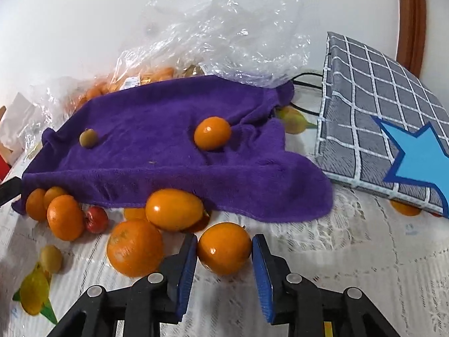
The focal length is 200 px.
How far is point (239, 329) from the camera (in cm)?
10.1
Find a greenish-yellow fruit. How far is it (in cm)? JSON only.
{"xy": [89, 138], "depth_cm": 23.2}
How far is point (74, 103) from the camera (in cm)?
34.1
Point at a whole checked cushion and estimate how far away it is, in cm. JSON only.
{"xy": [397, 134], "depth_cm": 16.9}
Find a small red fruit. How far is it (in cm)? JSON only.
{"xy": [96, 219], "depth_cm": 14.7}
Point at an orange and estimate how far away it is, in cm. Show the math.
Pixel: (224, 249)
Opposite edges: (209, 268), (241, 226)
Size in pixels = √((241 - 209)² + (268 - 226)²) = 53 px
True size ≈ 3.1 cm
Distance = focal length · true size / size in pixels = 200 · 3.1 / 53 = 11.7 cm
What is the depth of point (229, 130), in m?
0.186
